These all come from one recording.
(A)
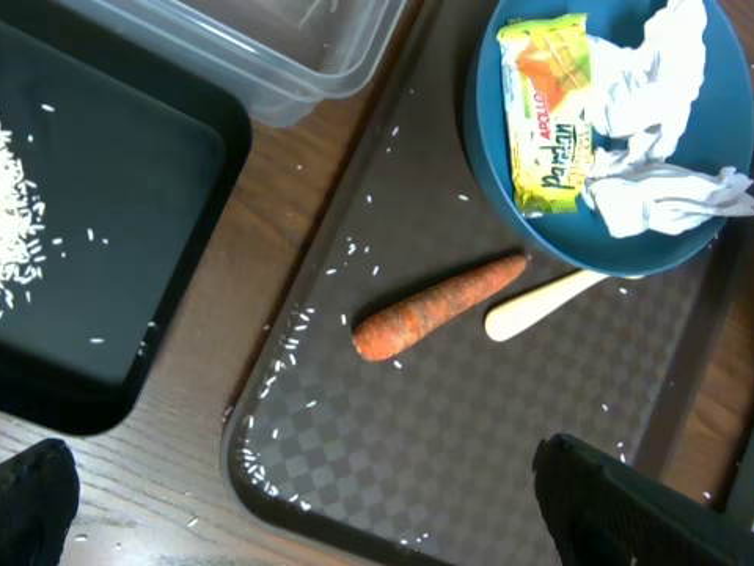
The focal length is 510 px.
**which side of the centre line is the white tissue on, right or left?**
right

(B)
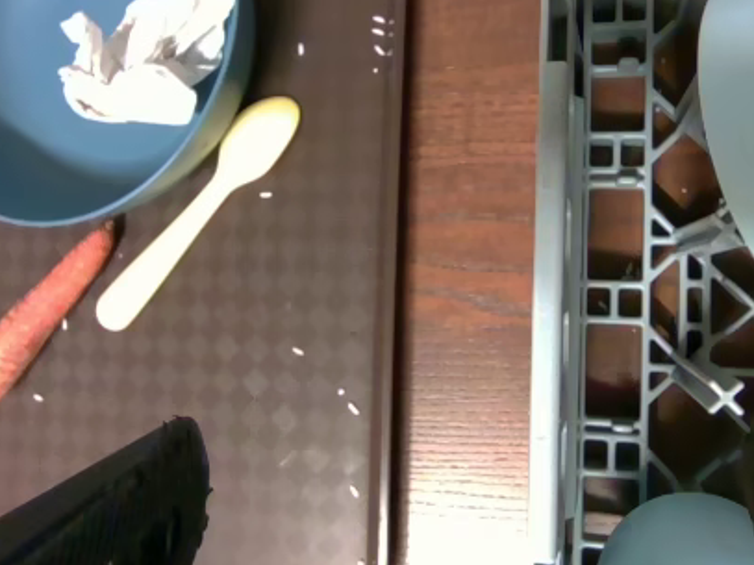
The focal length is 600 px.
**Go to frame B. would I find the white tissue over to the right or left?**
left

